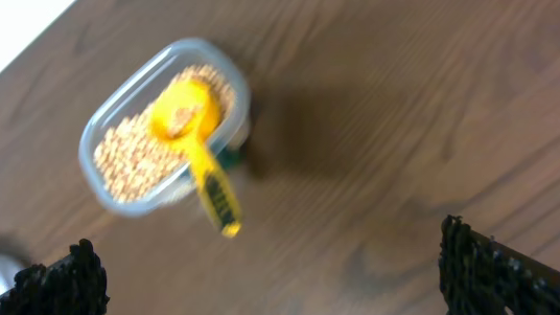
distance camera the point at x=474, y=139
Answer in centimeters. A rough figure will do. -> ~29 cm
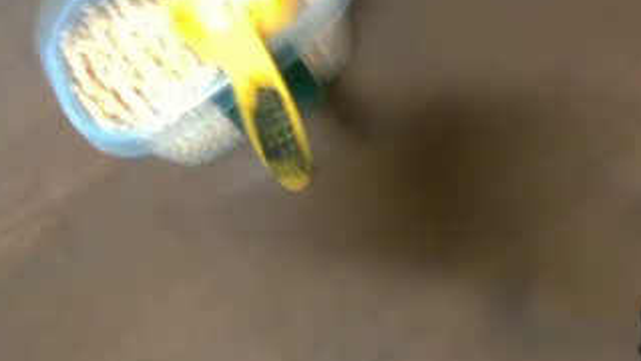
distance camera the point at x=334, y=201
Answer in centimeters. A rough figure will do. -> ~33 cm
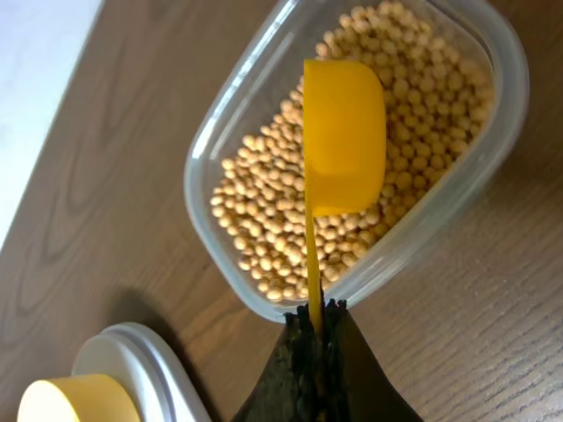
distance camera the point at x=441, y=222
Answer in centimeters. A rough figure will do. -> ~14 cm
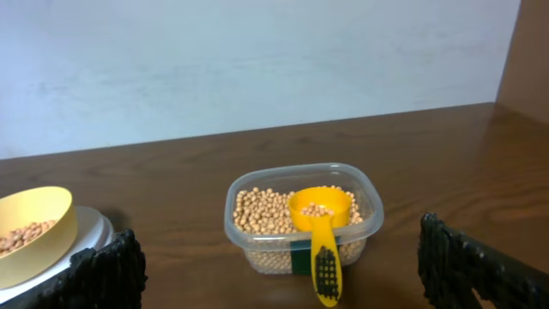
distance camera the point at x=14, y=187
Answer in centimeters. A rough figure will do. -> ~51 cm
